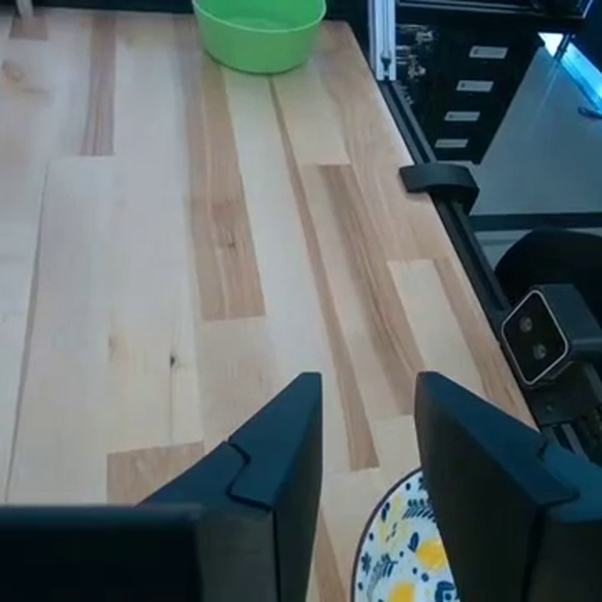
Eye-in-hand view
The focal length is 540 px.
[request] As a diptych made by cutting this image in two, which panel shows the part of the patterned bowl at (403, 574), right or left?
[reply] Right
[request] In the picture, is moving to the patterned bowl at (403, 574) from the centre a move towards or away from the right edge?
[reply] Towards
